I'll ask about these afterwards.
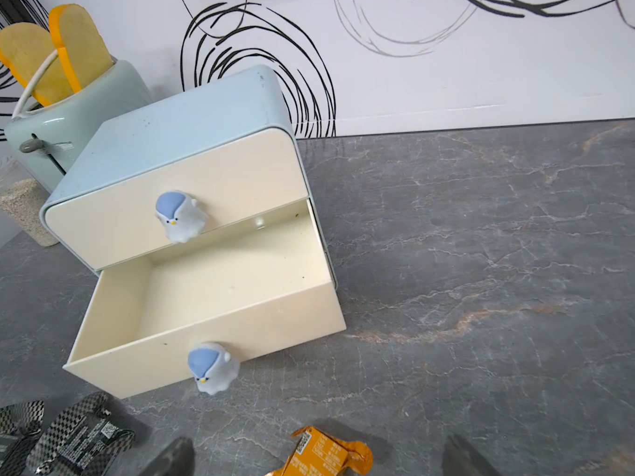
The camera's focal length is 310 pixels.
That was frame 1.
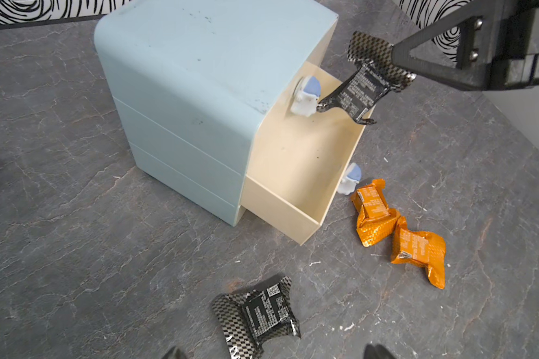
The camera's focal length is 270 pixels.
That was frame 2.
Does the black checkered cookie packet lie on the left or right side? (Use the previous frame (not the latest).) left
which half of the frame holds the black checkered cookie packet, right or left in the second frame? right
